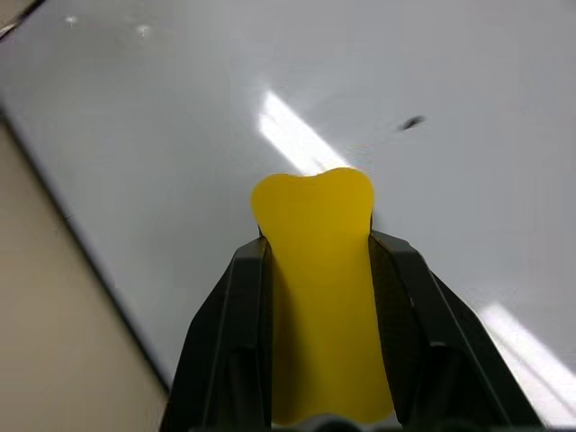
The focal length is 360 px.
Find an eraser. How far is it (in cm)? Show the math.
Pixel: (316, 208)
Endpoints: (310, 176), (331, 412)
Size in the image = √((331 - 310)² + (412 - 176)²) = 237 px
Physical size ≈ 6.1 cm
Depth = focal length × physical size / size in the image = 360 × 6.1 / 237 = 9.3 cm
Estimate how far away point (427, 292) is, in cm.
6.9
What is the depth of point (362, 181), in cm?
10.3
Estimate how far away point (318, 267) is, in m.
0.091
